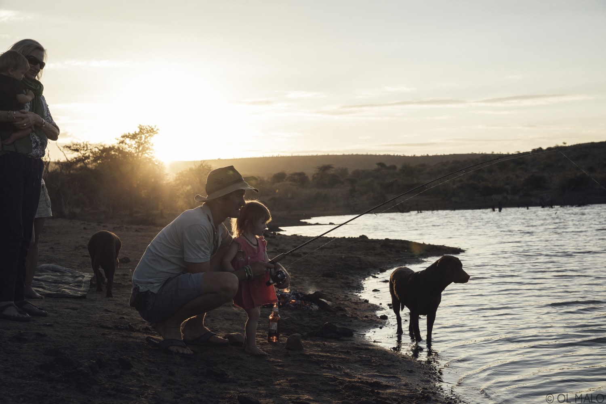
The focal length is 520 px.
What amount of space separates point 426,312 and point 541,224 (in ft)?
75.9

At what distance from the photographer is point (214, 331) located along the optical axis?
607cm

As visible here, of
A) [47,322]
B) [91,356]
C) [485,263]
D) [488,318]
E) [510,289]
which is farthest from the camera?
[485,263]

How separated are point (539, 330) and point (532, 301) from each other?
2290mm

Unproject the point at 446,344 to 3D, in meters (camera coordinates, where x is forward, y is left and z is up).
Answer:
(6.82, -1.86, -1.85)

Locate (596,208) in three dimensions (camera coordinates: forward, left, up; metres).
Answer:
(36.72, -20.56, -0.44)

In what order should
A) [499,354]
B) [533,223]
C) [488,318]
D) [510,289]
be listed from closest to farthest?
1. [499,354]
2. [488,318]
3. [510,289]
4. [533,223]

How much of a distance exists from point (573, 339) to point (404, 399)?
148 inches

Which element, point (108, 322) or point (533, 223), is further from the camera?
point (533, 223)

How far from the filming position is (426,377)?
5.40 m

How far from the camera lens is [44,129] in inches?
194

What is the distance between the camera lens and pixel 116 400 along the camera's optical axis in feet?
11.4

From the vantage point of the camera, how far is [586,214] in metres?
31.9

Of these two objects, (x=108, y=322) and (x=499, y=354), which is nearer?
(x=108, y=322)

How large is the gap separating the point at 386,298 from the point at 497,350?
370cm

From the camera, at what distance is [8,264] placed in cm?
464

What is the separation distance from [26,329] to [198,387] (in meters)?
1.70

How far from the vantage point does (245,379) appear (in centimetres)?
429

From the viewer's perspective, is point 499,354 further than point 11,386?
Yes

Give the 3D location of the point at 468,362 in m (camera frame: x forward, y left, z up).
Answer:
(5.98, -1.89, -1.83)

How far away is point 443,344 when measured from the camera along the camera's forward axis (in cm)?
682

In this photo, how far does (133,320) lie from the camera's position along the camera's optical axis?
574 cm

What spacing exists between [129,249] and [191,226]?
8.23m
